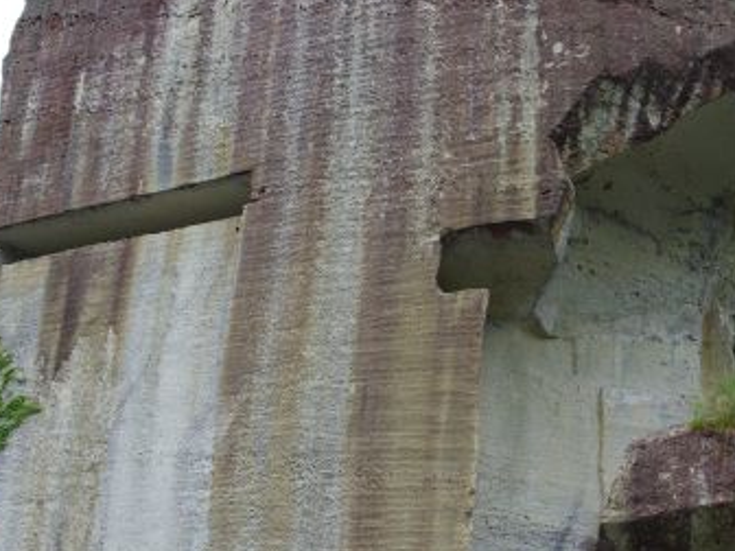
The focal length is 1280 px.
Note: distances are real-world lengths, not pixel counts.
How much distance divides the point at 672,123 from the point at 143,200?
9.98 m

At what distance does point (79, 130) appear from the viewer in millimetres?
26080

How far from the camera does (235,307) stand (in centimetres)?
2246

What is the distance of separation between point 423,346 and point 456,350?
590mm

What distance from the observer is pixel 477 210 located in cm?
2071

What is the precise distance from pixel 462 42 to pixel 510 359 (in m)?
5.59

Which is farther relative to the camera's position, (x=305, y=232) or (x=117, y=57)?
(x=117, y=57)

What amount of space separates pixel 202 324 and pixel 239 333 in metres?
0.93

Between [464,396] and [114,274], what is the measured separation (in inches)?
320

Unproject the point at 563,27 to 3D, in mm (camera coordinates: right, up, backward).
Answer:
(3326, 4213, -21701)

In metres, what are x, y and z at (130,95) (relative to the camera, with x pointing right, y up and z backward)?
(-4.58, 3.50, -25.67)

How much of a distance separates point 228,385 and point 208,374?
536 millimetres

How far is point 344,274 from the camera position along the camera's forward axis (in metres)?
21.4

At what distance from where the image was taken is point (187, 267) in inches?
925

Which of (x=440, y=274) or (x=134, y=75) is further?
(x=134, y=75)

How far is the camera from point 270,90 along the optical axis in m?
23.7

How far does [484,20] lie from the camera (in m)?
22.3

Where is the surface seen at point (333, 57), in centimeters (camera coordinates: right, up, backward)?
(-59, 390, -2336)

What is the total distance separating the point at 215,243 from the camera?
76.5 ft

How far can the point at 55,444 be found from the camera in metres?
23.6

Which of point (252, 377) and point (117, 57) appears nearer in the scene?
point (252, 377)
